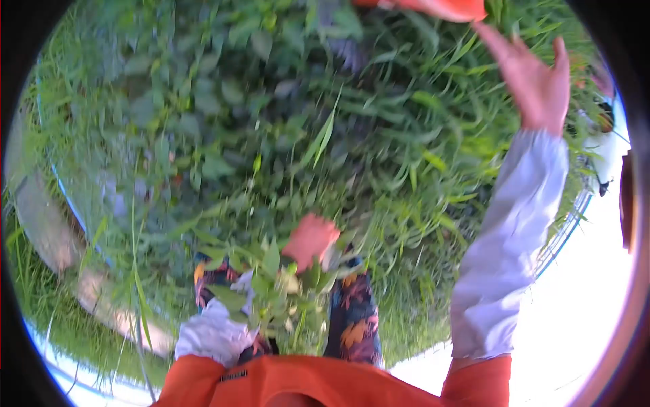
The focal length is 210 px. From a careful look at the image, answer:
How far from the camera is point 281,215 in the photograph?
517 millimetres

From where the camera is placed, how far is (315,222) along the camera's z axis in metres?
0.419

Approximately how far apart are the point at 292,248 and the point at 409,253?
33.45 inches

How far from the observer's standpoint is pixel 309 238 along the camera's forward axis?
391 millimetres

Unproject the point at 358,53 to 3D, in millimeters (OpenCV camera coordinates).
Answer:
(119, -448, 504)

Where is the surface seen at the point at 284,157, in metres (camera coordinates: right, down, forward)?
(-0.081, -0.104, 0.476)

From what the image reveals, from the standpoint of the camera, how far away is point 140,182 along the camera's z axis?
1.099 ft

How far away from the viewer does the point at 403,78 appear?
0.497 meters

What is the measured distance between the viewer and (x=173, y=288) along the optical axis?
56.7 cm

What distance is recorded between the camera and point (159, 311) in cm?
76.6

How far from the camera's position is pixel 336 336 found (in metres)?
0.483

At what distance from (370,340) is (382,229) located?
0.334m

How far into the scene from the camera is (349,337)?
0.466 m

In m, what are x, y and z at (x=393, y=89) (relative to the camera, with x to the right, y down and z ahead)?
(0.178, -0.269, 0.426)
